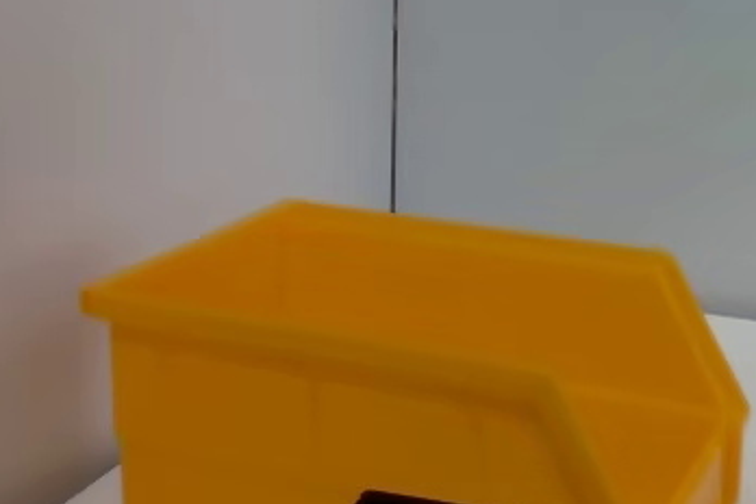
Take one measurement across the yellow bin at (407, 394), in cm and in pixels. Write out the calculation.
Physical span: about 23.9 cm
Edge pixels: (114, 394), (741, 394)
Apparent span = 741 - 114 = 627 px
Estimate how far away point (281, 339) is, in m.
0.448
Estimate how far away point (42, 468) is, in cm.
57.9
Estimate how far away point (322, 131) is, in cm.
79.1
